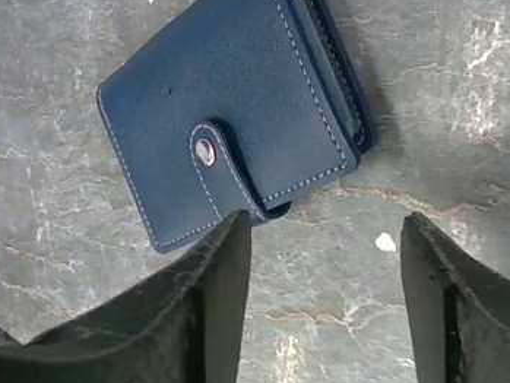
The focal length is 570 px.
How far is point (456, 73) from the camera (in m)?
0.16
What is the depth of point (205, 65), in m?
0.19
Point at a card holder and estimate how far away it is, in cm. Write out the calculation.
Position in the image: (238, 111)
Opposite edges: (190, 8), (278, 215)
Apparent size = sqrt((278 - 190)**2 + (215 - 8)**2) = 225 px
Real size ~ 7.6 cm
Depth = focal length * real size / apparent size = 570 * 7.6 / 225 = 19.3 cm
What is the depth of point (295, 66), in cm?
17.0
